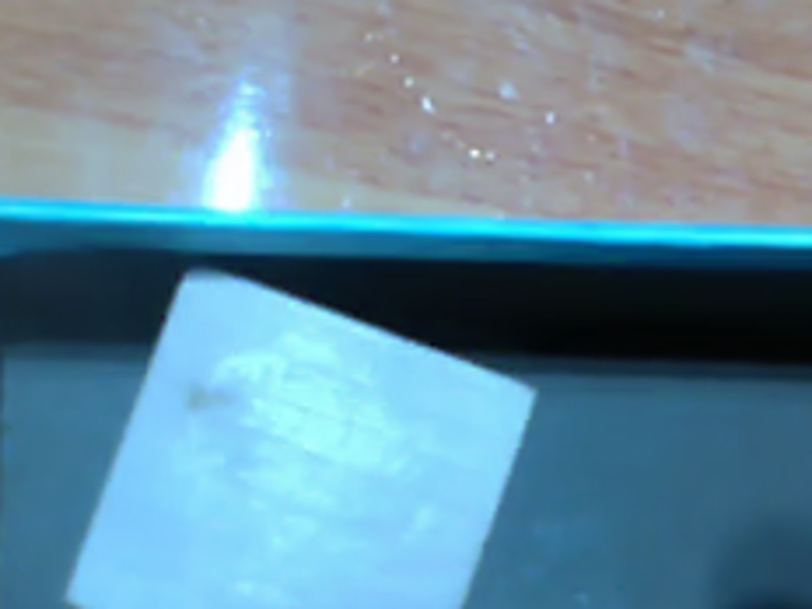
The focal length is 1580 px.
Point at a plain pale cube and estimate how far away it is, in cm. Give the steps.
Location: (320, 446)
Endpoints: (127, 433), (476, 560)
Size in the image = √((476 − 127)² + (560 − 433)²) = 371 px
Real size ≈ 4.8 cm
Distance from the camera = focal length × real size ÷ size in the image = 1580 × 4.8 ÷ 371 = 20.4 cm
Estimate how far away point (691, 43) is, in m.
0.271
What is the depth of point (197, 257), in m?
0.204
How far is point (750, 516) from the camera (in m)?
0.265
